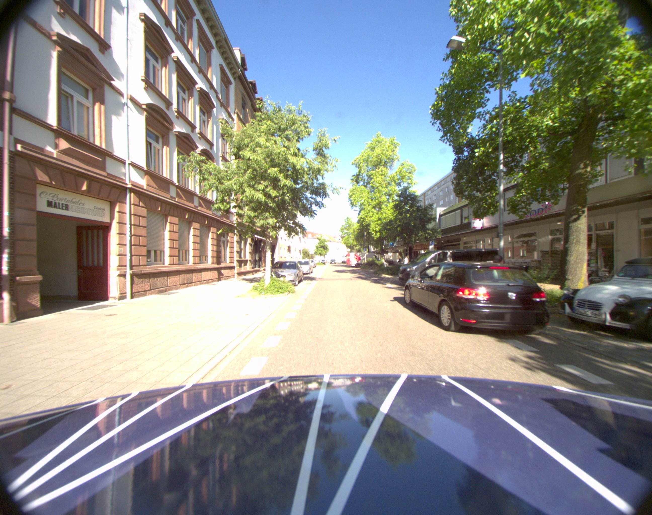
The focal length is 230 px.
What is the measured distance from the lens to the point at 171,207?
34.7 feet

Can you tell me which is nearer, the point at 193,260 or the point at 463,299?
the point at 463,299

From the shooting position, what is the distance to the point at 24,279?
18.3 feet

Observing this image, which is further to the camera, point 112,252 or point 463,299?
point 112,252

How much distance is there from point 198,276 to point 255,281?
13.7 feet

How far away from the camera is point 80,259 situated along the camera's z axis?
7.90m

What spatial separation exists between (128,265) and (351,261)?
32048 mm

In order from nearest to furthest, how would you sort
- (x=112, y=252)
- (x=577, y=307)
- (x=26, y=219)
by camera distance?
1. (x=577, y=307)
2. (x=26, y=219)
3. (x=112, y=252)

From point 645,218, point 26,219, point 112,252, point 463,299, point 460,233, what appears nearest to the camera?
point 463,299

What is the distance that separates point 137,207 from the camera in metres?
8.67

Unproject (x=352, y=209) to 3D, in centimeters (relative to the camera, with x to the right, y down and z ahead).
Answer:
(378, -755, 3413)

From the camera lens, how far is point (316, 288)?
12933mm

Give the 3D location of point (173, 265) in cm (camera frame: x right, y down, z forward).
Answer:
(-716, 27, 1069)

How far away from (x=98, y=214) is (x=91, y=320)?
3673mm

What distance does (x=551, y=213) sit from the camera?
12200 mm

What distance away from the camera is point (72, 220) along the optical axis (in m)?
6.80

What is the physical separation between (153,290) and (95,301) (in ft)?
5.64

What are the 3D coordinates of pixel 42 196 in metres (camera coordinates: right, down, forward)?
(-7.57, -1.69, 6.09)

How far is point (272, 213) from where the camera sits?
9.70 meters

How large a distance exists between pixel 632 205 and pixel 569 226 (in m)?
4.43

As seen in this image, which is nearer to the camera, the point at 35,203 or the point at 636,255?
the point at 35,203

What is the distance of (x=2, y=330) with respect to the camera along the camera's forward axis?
16.5 ft

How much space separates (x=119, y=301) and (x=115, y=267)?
46.8 inches
